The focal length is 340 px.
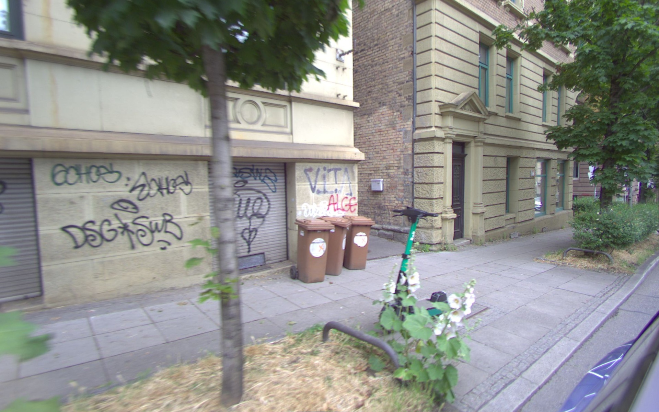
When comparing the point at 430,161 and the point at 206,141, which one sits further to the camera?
the point at 430,161

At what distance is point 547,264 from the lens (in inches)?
277

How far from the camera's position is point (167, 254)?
4.48m

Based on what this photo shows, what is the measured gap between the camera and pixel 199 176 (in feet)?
15.4

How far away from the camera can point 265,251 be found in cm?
576

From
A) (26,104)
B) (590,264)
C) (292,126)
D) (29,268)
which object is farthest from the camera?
(590,264)

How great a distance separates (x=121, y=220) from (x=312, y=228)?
2.46 meters

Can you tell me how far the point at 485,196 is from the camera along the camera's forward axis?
10.3 meters

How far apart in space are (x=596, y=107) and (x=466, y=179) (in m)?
3.32

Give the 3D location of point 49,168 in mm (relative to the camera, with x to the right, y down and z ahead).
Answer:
(-2947, -351, 3651)

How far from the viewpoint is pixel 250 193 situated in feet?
18.3

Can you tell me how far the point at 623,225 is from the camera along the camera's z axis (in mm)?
6871

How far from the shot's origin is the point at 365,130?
1023cm

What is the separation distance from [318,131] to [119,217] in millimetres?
3390

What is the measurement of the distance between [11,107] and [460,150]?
31.1ft

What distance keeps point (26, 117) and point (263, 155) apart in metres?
2.77

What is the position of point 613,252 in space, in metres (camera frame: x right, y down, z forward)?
(6.05, 1.02, 7.15)

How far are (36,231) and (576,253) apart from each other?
9.79m

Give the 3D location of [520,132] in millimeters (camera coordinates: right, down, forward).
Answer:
(6785, -2343, 11842)

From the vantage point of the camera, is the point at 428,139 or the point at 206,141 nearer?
the point at 206,141

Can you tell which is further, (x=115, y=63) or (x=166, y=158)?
(x=166, y=158)

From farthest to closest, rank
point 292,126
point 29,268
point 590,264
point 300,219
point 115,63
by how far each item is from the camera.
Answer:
point 590,264, point 292,126, point 300,219, point 29,268, point 115,63

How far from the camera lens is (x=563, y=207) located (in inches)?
626
